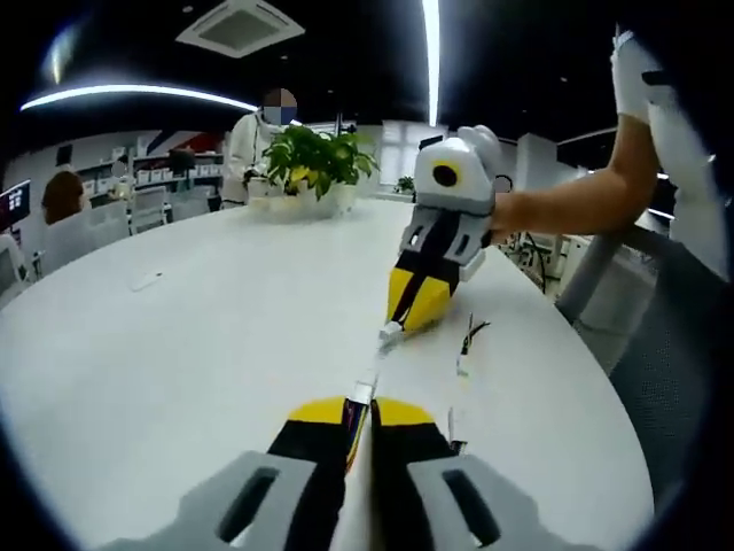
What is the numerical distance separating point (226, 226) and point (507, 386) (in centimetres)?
75.5

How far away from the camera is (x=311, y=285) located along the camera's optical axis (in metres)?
0.29

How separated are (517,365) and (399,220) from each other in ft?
2.33

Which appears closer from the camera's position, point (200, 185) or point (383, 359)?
point (383, 359)

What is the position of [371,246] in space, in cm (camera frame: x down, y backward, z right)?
(-7.6, -47.6, 1.2)

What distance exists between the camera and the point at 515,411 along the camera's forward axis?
12.4 centimetres

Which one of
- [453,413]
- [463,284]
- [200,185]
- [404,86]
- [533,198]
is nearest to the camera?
[453,413]

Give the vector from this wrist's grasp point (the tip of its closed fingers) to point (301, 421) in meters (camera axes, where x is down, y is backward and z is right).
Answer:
(0.001, 0.046, -0.021)

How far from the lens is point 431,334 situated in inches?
8.28

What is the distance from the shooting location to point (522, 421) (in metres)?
0.12

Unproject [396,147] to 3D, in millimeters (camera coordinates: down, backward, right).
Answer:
(-3032, -4728, 699)

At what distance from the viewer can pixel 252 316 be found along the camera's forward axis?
0.22 metres

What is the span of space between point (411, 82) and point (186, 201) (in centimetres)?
369.2

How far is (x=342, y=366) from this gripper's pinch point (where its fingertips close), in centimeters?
4.6

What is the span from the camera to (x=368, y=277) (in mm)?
327

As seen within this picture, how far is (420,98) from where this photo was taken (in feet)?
11.23

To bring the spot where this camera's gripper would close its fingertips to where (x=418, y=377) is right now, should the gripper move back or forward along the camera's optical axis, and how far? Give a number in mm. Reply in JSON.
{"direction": "forward", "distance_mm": 37}

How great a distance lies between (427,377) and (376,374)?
0.04 m

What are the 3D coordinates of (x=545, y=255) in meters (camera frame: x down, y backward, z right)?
(-0.395, -2.587, 2.436)

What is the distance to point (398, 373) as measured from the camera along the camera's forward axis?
6.45 inches

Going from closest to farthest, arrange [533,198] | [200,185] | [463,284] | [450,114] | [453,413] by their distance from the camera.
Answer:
[453,413]
[533,198]
[463,284]
[450,114]
[200,185]

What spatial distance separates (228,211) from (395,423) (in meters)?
1.19

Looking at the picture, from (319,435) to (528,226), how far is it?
30.9 centimetres

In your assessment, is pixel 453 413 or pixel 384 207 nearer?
pixel 453 413

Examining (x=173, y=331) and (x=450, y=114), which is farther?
(x=450, y=114)

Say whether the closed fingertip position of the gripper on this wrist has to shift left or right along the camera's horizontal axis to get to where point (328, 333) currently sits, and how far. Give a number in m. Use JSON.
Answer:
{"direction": "left", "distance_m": 0.028}

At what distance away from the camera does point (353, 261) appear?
383 millimetres
